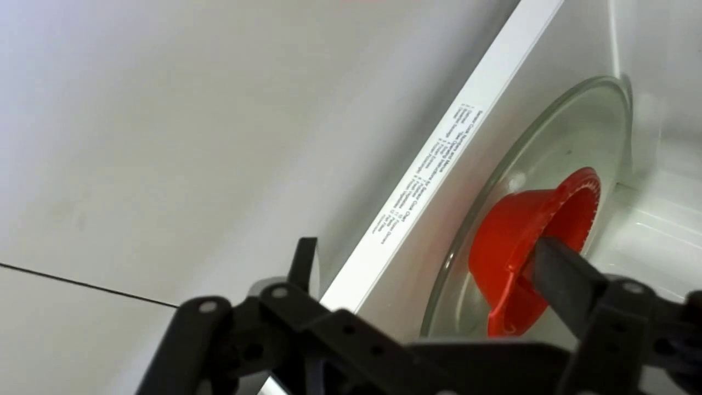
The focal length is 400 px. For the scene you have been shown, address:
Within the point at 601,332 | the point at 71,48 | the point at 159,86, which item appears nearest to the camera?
the point at 601,332

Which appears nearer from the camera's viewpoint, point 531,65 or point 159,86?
point 159,86

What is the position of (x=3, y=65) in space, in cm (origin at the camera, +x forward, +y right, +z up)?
(15.2, -13.2, 5.1)

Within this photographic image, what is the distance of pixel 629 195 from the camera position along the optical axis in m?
0.59

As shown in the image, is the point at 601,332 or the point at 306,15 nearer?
the point at 601,332

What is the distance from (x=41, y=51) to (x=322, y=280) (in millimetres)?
230

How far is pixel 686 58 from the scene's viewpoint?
1.124 ft

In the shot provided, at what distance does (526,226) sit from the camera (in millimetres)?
282

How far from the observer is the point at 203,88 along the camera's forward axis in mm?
205

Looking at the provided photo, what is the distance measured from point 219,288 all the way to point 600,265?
57.3 centimetres

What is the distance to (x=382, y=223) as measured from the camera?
0.968 ft

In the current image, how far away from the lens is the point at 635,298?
11.0cm

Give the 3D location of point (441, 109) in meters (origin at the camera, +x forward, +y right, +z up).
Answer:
(0.341, 0.074, 0.077)

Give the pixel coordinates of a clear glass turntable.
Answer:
(578, 134)

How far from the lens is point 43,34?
157 mm

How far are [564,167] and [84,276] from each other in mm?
388

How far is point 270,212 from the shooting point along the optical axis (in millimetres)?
267

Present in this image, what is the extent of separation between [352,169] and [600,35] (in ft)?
0.79
